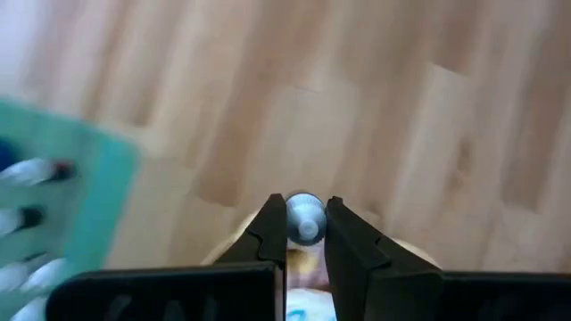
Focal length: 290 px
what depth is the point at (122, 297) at 0.035m
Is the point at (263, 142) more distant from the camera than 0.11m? Yes
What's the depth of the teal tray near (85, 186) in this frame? 0.245m
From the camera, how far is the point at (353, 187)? 0.254m
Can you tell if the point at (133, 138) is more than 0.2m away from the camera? Yes
